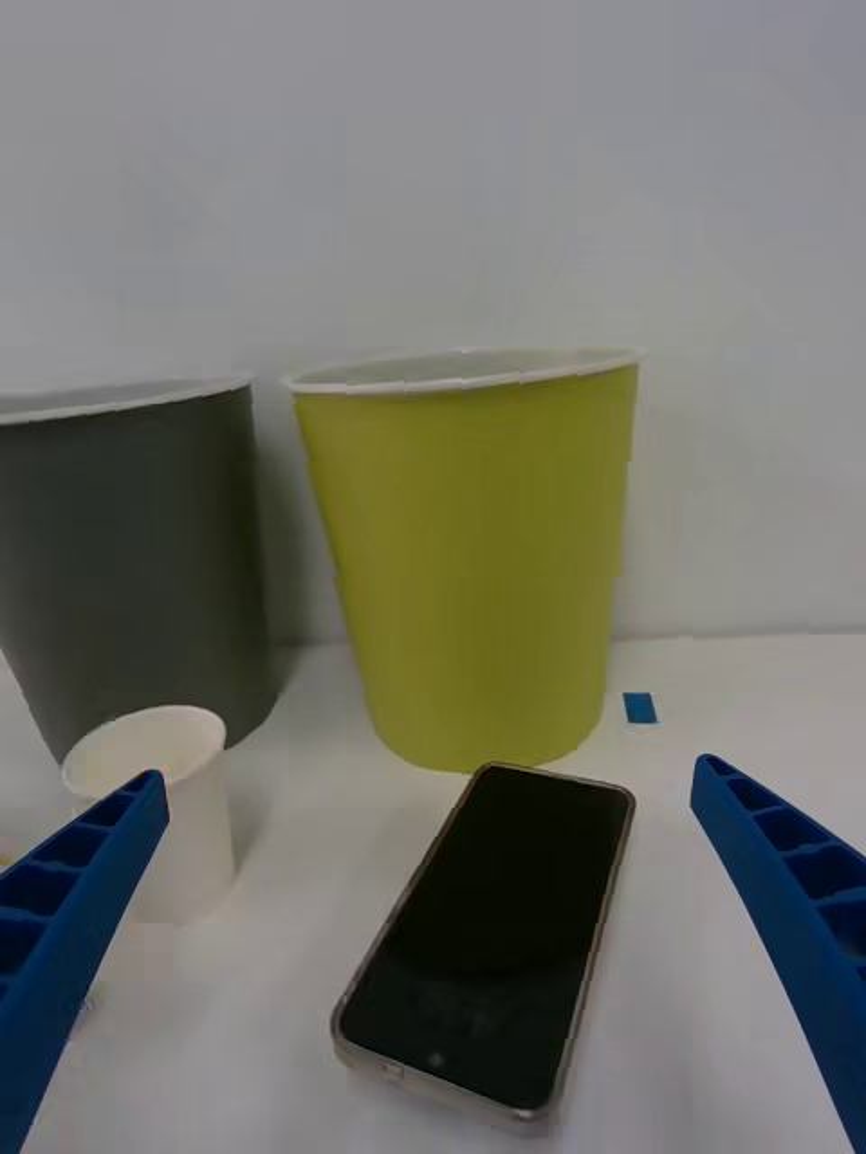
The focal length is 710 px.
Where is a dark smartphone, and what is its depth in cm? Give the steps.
Position in the image: (486, 976)
Endpoints: (391, 912), (591, 963)
Span in the image = √((591 - 391)² + (963 - 912)²) = 206 px
Real span ≈ 7.8 cm
Distance from the camera = focal length × real span / span in the image = 710 × 7.8 / 206 = 26.9 cm
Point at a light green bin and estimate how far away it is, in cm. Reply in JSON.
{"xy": [477, 543], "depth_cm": 35.5}
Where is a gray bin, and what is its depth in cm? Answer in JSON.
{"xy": [130, 547], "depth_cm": 39.0}
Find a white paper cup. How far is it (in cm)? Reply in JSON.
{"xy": [193, 862], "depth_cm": 32.6}
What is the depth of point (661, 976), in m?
0.286
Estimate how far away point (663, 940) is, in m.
0.302
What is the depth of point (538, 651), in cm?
39.1
